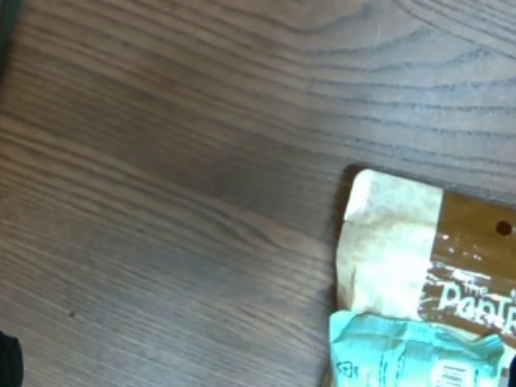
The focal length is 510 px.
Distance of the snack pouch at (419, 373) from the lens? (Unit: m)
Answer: Roughly 0.235m
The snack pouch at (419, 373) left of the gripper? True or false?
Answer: False
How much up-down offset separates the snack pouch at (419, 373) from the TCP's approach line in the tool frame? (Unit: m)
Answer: Down 0.113m
